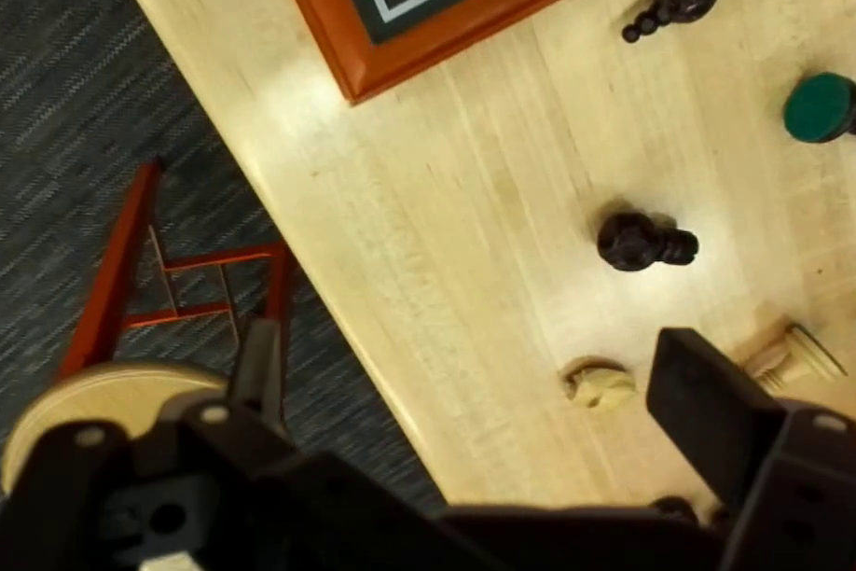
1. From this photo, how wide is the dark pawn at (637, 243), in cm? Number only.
2.2
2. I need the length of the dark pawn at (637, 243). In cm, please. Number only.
4.3
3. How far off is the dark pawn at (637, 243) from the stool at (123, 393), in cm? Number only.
58.7
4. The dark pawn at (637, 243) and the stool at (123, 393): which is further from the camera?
stool
